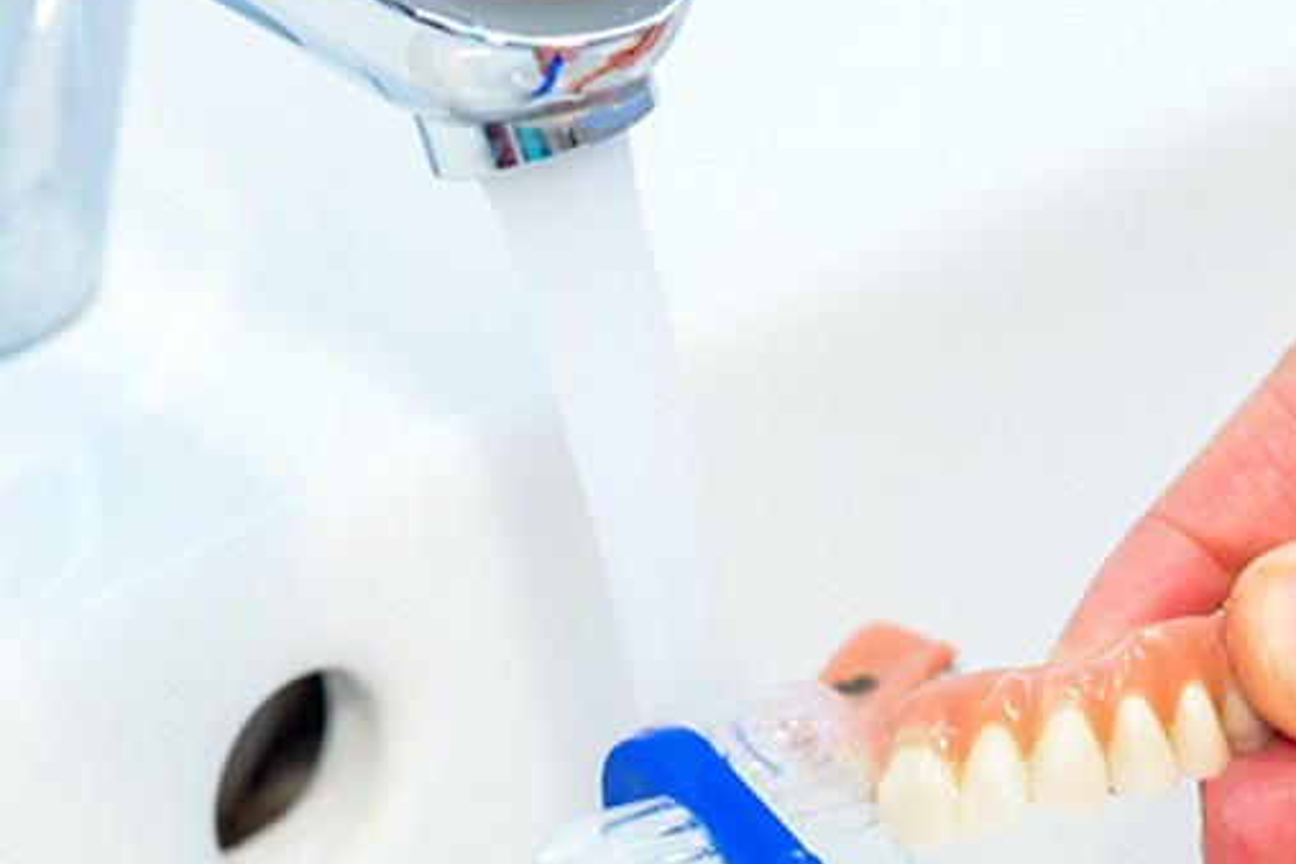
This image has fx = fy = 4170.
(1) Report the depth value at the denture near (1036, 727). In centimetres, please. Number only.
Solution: 44.2
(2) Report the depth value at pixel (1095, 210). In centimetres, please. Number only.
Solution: 51.5
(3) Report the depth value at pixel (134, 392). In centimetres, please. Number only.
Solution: 47.4
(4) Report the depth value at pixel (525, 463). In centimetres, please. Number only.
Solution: 47.0
